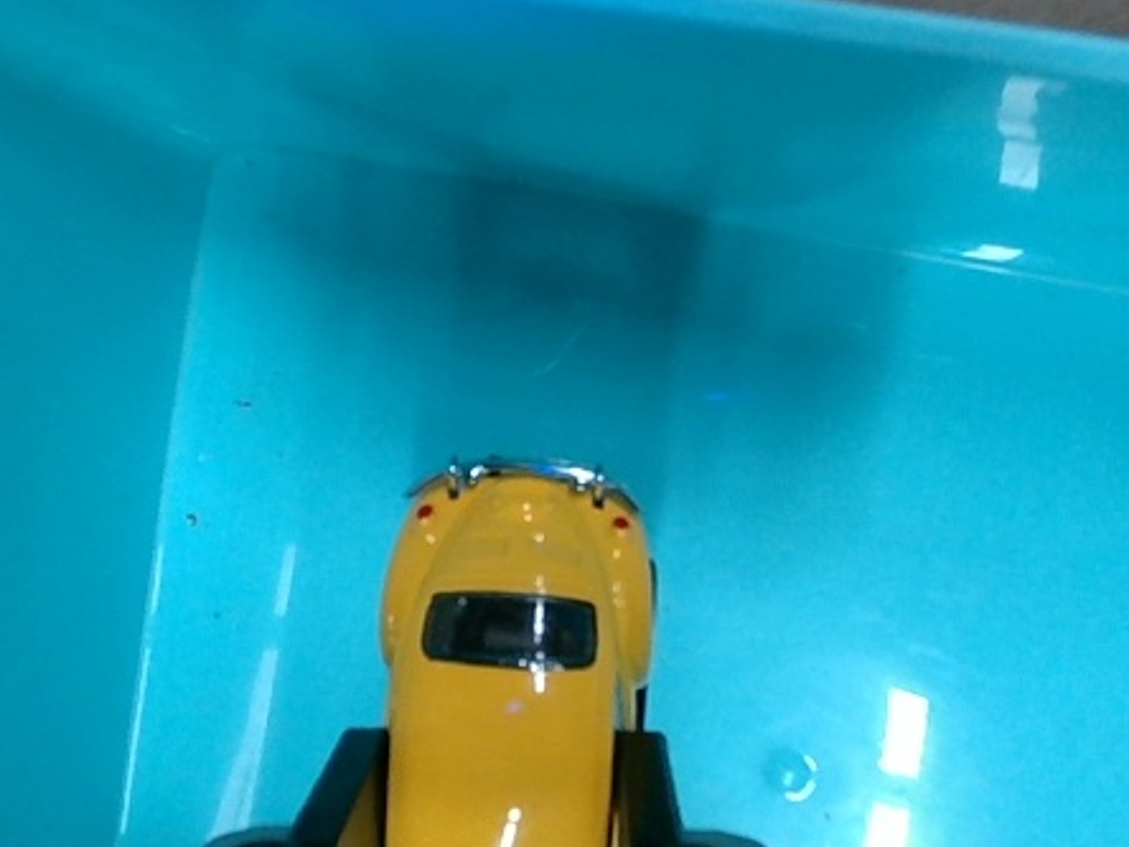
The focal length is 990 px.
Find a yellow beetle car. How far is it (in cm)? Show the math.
Pixel: (525, 578)
Edge pixels: (389, 745), (613, 755)
Apparent span = √((613 − 389)² + (755 − 745)²) = 224 px
True span ≈ 3.4 cm
Distance = focal length × true span ÷ apparent span = 990 × 3.4 ÷ 224 = 15.0 cm
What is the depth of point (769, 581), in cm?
20.4
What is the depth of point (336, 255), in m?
0.216
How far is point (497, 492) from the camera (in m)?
0.167
